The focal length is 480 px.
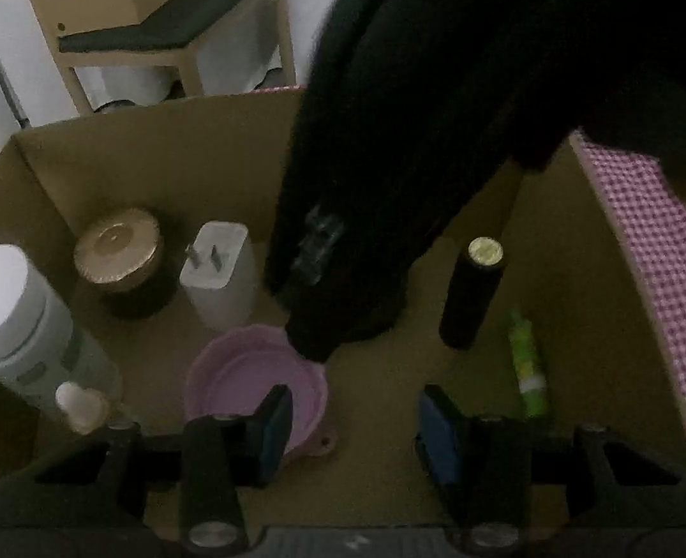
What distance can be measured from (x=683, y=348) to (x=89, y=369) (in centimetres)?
38.1

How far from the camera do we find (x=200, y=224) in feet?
1.045

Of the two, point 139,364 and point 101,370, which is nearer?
point 101,370

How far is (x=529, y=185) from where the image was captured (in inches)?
10.78

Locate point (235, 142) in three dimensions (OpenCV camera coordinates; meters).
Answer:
(-0.065, -0.083, 0.271)

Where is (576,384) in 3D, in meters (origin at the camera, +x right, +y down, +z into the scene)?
(0.118, 0.053, 0.212)

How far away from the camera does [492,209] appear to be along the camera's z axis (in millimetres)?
305

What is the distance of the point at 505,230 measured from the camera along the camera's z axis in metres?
0.313

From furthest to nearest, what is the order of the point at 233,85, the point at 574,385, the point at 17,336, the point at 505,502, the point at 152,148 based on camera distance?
the point at 233,85 > the point at 152,148 > the point at 574,385 > the point at 17,336 > the point at 505,502

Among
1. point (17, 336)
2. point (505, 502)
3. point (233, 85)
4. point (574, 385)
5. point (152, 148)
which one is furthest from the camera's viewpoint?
point (233, 85)

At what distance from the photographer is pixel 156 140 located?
26.5cm

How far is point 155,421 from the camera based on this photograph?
254 millimetres

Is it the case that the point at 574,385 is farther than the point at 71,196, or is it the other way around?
the point at 71,196

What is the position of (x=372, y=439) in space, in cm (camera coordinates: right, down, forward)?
(1.6, 8.9, 25.0)

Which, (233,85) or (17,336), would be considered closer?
(17,336)

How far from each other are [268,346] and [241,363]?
0.062ft

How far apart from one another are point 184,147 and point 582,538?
282 millimetres

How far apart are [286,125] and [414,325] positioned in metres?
0.145

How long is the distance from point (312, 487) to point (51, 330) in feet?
0.506

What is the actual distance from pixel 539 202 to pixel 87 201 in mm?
298

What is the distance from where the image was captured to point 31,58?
1119 millimetres

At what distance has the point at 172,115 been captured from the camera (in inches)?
10.01

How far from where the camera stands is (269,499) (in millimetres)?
230
